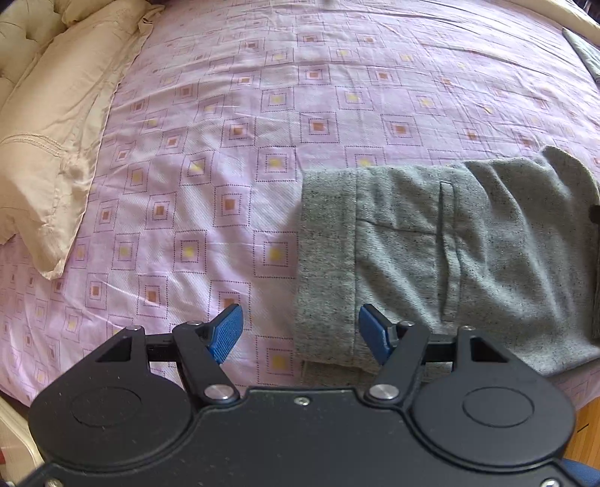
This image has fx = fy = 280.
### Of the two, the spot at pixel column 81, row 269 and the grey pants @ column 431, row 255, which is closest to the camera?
The closer one is the grey pants @ column 431, row 255.

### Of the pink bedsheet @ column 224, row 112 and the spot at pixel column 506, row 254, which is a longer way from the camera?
The farther one is the pink bedsheet @ column 224, row 112.

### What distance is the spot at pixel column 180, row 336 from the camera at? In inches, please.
Somewhere near 3.5 inches.

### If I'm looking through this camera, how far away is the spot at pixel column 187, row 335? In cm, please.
Its depth is about 9.0 centimeters.

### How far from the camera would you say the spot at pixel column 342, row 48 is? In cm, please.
The camera is 29.8 centimeters from the spot at pixel column 342, row 48.

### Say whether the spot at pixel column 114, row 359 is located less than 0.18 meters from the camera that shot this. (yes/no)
yes

